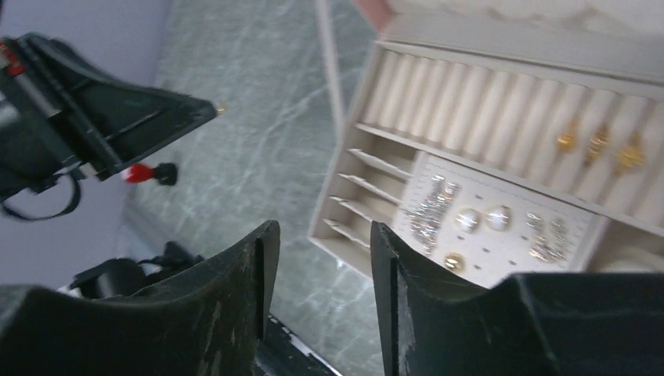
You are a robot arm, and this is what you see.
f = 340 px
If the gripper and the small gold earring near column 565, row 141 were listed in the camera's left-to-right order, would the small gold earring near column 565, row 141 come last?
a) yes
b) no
a
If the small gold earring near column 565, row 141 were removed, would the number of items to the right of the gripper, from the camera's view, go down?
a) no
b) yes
b
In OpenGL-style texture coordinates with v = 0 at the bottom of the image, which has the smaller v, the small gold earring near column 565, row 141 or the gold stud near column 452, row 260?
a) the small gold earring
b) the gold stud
b
